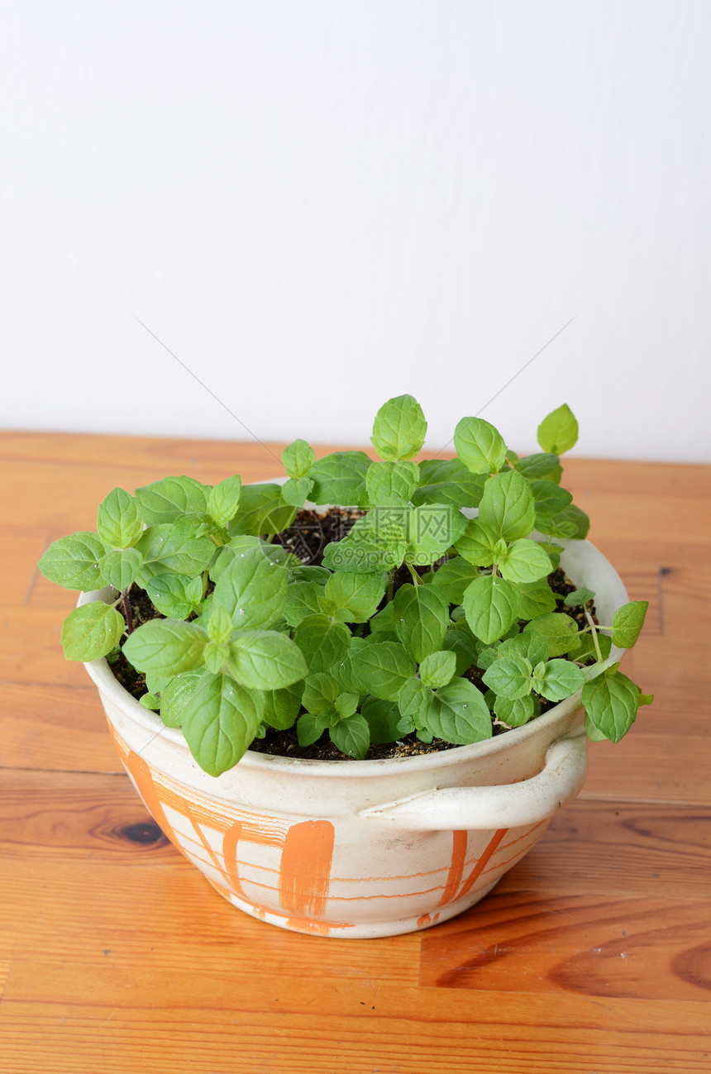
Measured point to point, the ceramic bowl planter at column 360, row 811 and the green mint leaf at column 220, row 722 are 0.08 m apart.
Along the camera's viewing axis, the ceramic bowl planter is 0.58 m out.
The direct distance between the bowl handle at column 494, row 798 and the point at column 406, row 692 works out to 0.06 m.
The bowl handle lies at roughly 0.57 m from the camera.
